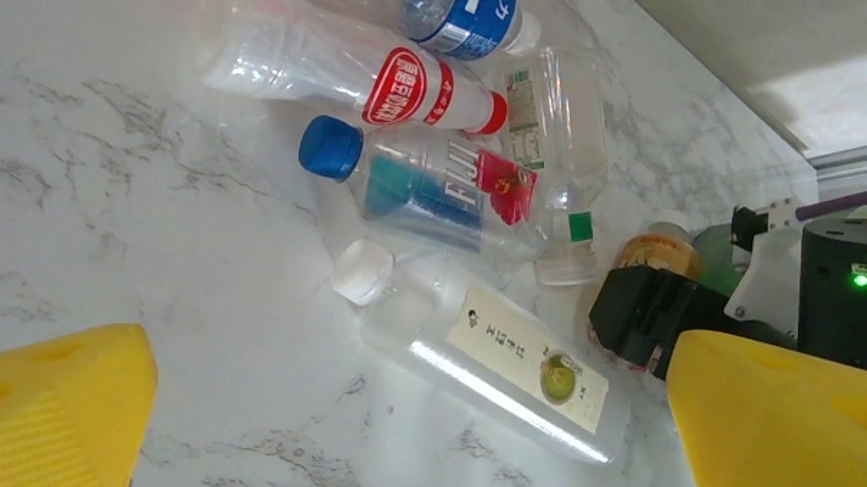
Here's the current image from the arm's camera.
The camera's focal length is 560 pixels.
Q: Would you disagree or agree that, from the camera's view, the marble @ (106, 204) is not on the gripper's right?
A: Agree
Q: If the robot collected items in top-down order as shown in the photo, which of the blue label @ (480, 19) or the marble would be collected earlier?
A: The blue label
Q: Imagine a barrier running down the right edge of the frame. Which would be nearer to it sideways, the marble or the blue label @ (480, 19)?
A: The blue label
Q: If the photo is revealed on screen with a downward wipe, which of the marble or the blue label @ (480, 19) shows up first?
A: The blue label
